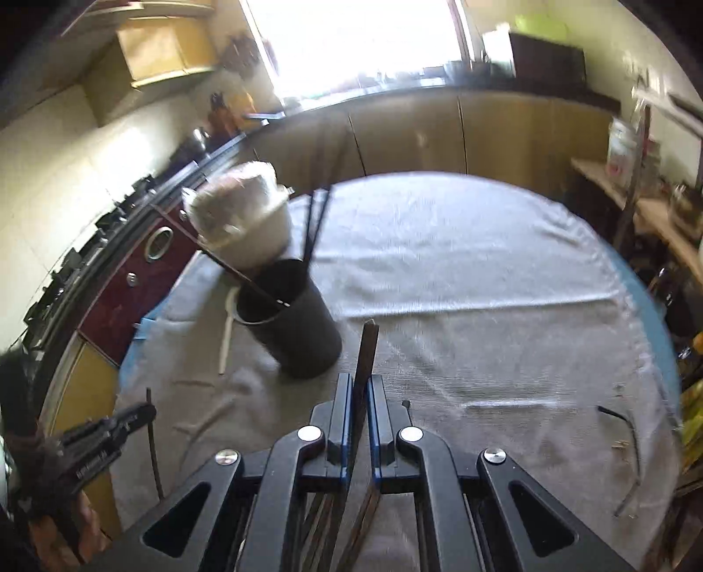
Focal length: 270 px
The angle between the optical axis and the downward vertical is 48 deg.
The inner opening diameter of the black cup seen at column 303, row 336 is 0.069 m.
